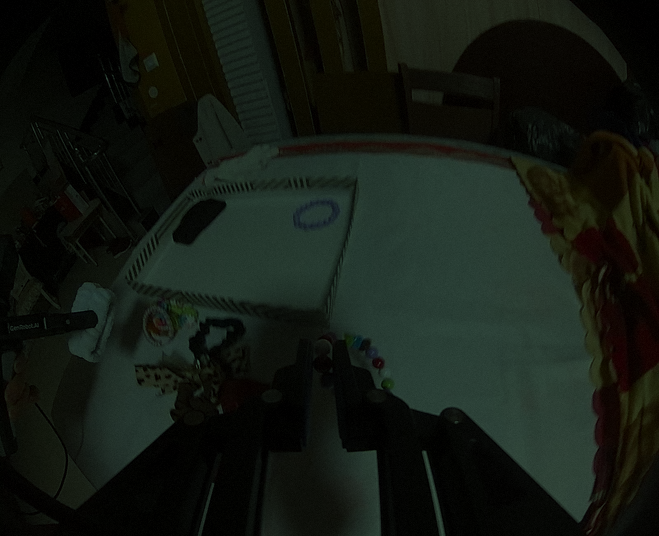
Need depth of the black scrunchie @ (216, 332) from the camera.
approximately 26.9 cm
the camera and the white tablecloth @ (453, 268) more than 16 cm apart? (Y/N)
Y
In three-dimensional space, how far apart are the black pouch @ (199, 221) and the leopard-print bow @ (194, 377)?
approximately 26.5 cm
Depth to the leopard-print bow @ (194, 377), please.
approximately 22.0 cm
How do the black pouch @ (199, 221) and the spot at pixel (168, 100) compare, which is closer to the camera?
the black pouch @ (199, 221)
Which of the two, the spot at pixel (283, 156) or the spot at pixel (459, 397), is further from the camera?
the spot at pixel (283, 156)
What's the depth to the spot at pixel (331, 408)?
approximately 20.3 cm
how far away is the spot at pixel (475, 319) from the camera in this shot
approximately 22.7 cm
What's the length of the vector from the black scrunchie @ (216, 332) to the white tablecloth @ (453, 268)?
approximately 28.7 cm
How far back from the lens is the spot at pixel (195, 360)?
approximately 24.5 cm
